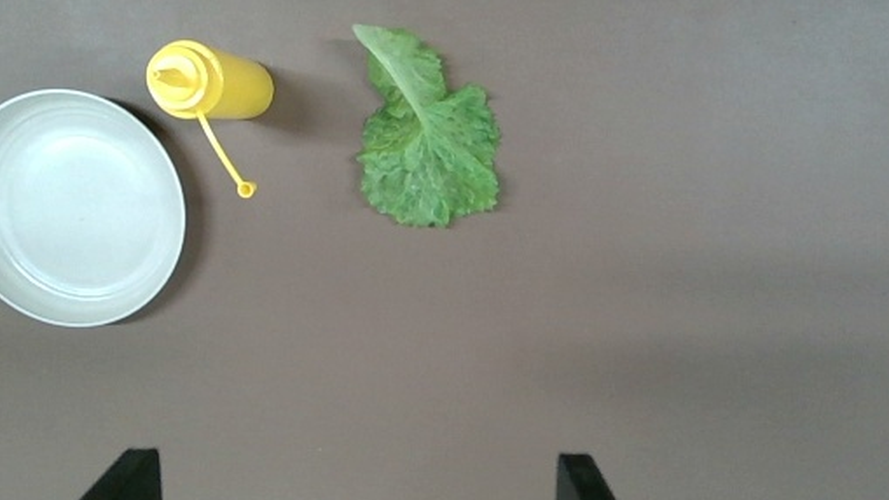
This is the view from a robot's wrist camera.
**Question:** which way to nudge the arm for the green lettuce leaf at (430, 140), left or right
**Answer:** right

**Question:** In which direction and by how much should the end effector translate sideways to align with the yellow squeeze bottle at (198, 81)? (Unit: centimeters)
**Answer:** left 11.3

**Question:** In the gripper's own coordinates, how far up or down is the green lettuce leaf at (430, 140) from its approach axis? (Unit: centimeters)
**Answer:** up 8.1

